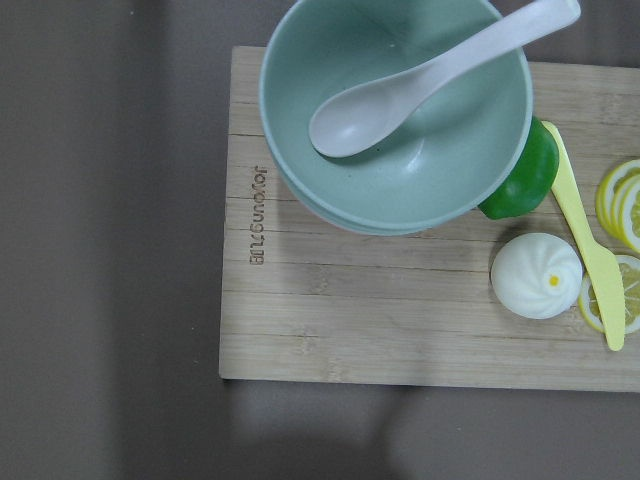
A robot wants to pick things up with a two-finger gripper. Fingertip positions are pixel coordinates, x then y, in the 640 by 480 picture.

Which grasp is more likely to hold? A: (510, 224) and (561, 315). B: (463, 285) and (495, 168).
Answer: A

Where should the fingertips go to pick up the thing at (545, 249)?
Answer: [[516, 328], [540, 218]]

